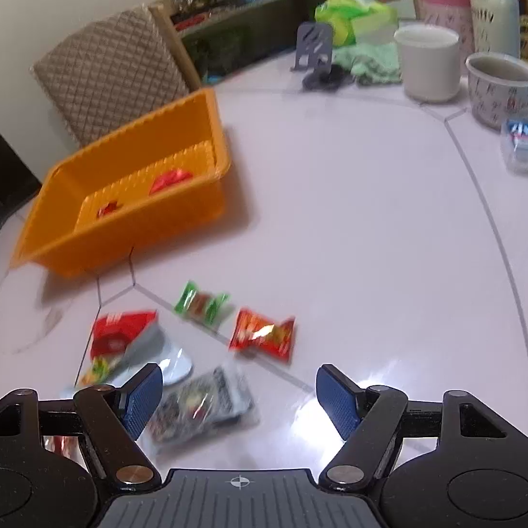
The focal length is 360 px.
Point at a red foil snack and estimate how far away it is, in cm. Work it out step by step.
Position in the image: (254, 330)
Opposite edges: (235, 327), (292, 340)
Apparent size = sqrt((292 - 235)^2 + (340 - 327)^2) = 58 px
Physical size ≈ 4.3 cm
Depth = focal length * physical size / apparent size = 360 * 4.3 / 58 = 26.7 cm
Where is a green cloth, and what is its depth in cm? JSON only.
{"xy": [372, 64], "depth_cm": 40.9}
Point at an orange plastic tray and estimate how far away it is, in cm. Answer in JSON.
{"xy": [97, 181], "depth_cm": 49.4}
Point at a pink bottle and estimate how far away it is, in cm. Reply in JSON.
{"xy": [447, 12], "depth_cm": 31.7}
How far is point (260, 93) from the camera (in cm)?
51.5
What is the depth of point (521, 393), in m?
0.177
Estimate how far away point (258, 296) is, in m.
0.299
